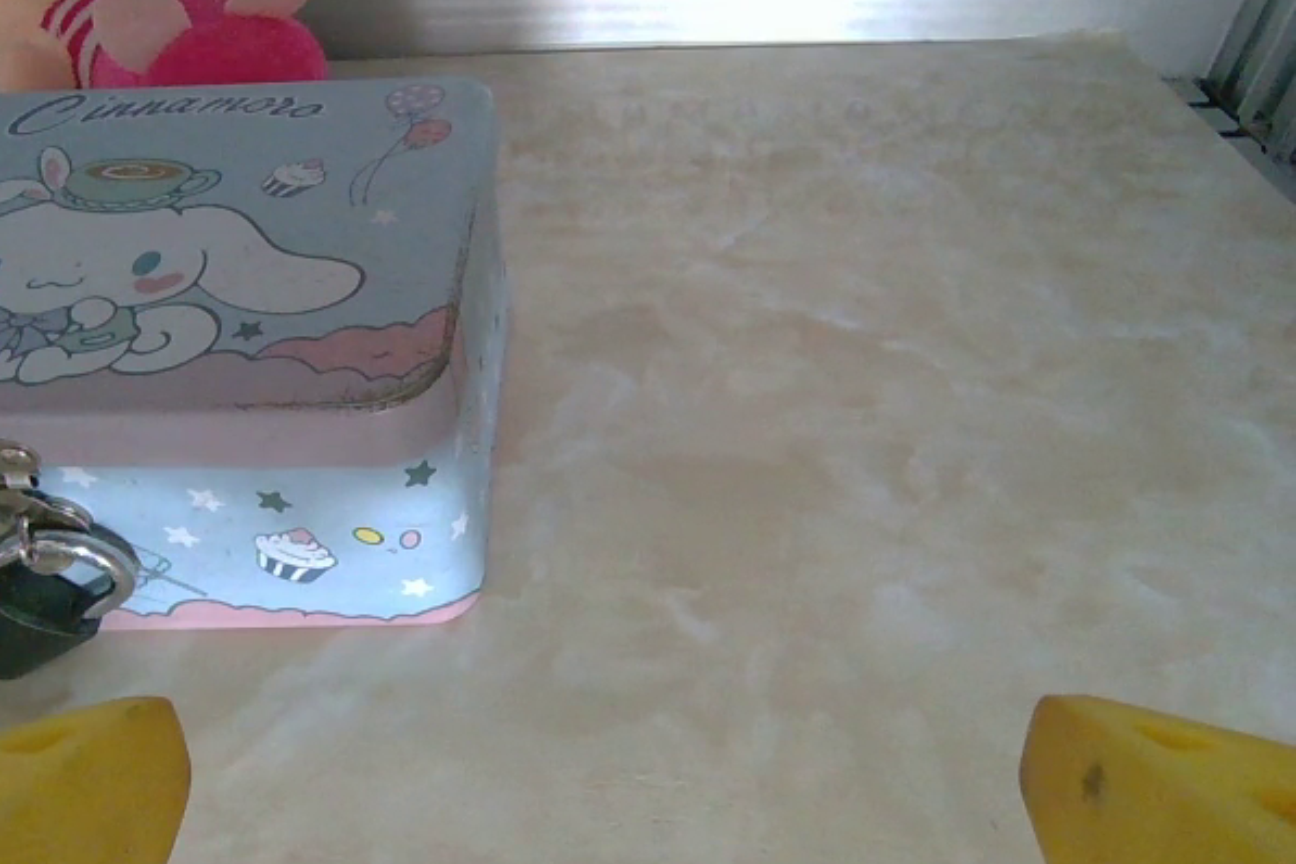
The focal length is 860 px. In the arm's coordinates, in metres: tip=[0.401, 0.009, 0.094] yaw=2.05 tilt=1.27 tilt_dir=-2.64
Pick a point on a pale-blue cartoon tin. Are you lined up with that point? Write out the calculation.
Pale-blue cartoon tin: at (211, 302)
Spot straight below the gripper: below the image
Gap right in the image ~ -0.078 m
Gap up in the image ~ 0.093 m
Image right, in the arm's axes = (cos(yaw), sin(yaw)) = (cos(2.05), sin(2.05)) = (-0.461, 0.887)
Image up, in the arm's axes = (-sin(yaw), cos(yaw)) = (-0.887, -0.461)
Move = gap right * image right + gap up * image up = -0.078 * (-0.461, 0.887) + 0.093 * (-0.887, -0.461) = (-0.047, -0.112) m
Goal = tip + move = (0.401, 0.009) + (-0.047, -0.112) = (0.354, -0.103) m
Length of the move = sqrt((-0.047)**2 + (-0.112)**2) = 0.121 m
Lined up (within 0.02 m)? 0.121 >= 0.02, so no
